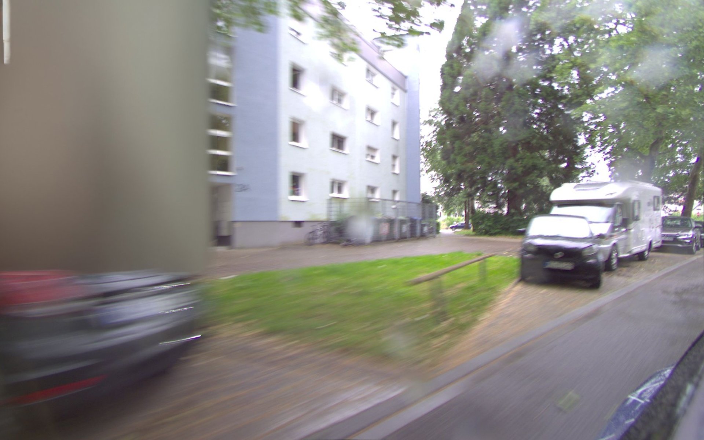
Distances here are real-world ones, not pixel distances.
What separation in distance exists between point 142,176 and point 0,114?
13.6ft

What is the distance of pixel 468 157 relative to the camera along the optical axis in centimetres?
2701

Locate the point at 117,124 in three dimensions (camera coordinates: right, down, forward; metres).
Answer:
(-8.25, -3.17, 13.04)

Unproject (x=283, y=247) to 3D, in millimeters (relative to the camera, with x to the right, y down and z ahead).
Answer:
(-2757, 1311, 15790)

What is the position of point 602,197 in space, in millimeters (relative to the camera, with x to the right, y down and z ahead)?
(7724, -524, 11022)

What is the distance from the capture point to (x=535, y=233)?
8.57 m

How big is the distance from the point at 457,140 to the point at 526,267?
67.3 feet

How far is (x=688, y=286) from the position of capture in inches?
312

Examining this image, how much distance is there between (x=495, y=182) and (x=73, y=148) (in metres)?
23.8

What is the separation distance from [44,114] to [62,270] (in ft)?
42.4

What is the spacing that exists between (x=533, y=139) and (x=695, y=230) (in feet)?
34.6

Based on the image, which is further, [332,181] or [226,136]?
[332,181]

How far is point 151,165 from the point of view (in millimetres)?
13769

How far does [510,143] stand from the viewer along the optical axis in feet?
85.6

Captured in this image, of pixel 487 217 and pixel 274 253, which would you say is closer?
pixel 274 253

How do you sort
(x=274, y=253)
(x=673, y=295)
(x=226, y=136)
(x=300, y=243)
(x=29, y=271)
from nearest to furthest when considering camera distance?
(x=29, y=271) → (x=673, y=295) → (x=274, y=253) → (x=226, y=136) → (x=300, y=243)

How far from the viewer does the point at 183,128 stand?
1361 centimetres

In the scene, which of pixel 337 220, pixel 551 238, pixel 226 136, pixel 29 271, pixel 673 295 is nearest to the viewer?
pixel 29 271

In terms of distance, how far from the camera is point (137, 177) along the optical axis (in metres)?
13.5

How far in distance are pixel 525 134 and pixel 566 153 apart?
425cm

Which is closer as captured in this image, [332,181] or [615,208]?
[615,208]

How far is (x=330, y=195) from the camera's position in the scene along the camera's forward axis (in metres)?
21.6

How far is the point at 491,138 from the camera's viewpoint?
25352 mm
